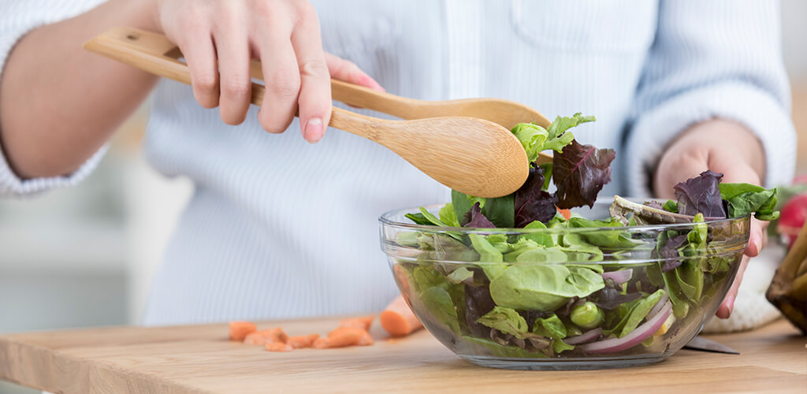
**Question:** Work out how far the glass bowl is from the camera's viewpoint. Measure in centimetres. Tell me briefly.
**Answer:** Looks like 61.0 centimetres.

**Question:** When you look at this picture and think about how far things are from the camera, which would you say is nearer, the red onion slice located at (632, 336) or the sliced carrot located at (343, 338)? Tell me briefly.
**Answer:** That would be the red onion slice.

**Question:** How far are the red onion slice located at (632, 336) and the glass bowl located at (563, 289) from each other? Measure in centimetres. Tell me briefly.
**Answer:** ~5.3 centimetres

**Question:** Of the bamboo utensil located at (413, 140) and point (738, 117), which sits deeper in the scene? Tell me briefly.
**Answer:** Point (738, 117), it's more distant.

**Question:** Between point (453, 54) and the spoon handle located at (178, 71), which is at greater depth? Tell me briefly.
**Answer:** Point (453, 54) is more distant.

